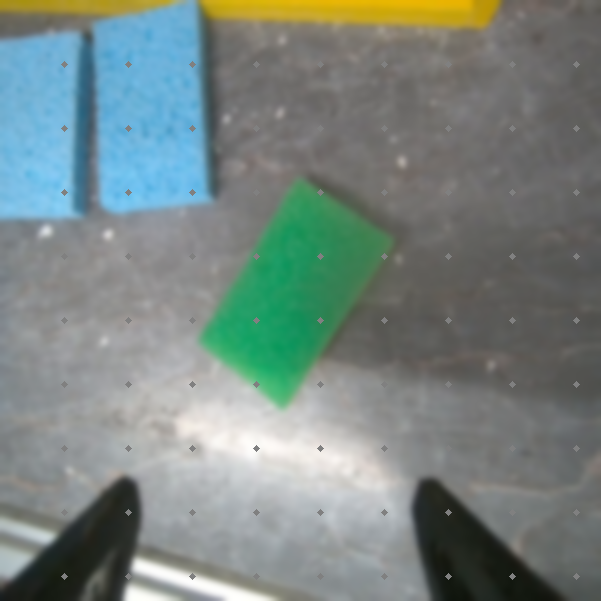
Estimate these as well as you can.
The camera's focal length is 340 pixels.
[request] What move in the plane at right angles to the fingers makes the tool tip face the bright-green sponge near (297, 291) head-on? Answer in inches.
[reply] 0.5 inches right and 0.1 inches up
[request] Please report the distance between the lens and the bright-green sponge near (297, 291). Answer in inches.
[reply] About 7.8 inches
